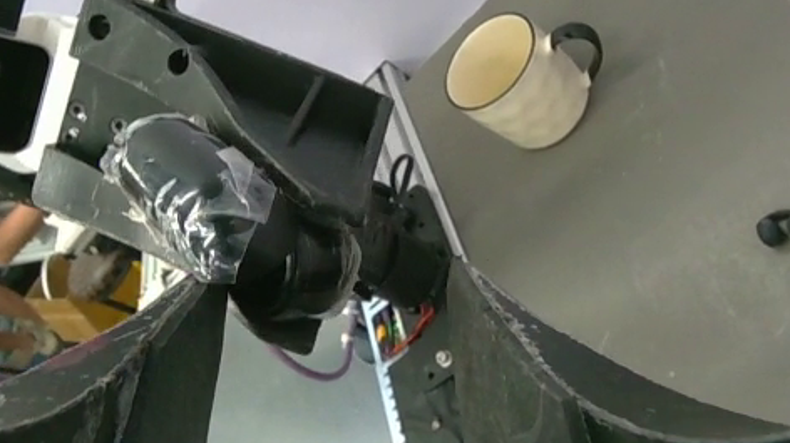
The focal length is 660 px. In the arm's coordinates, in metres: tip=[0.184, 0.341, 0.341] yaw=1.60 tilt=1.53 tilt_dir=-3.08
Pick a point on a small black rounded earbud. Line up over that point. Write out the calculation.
Small black rounded earbud: at (784, 223)
Where the gripper would land: (338, 274)
Offset right in the image ≈ 0.047 m
Offset up in the image ≈ 0.141 m
Image right, in the arm's axes = (cos(yaw), sin(yaw)) = (cos(1.60), sin(1.60)) = (-0.029, 1.000)
Image up, in the arm's axes = (-sin(yaw), cos(yaw)) = (-1.000, -0.029)
Move = offset right * image right + offset up * image up = 0.047 * (-0.029, 1.000) + 0.141 * (-1.000, -0.029) = (-0.142, 0.043) m
Target = tip + move = (0.184, 0.341) + (-0.142, 0.043) = (0.042, 0.384) m
Length of the move = sqrt((-0.142)^2 + 0.043^2) = 0.148 m
Lined up to begin with (within 0.02 m)? 0.148 >= 0.02, so no
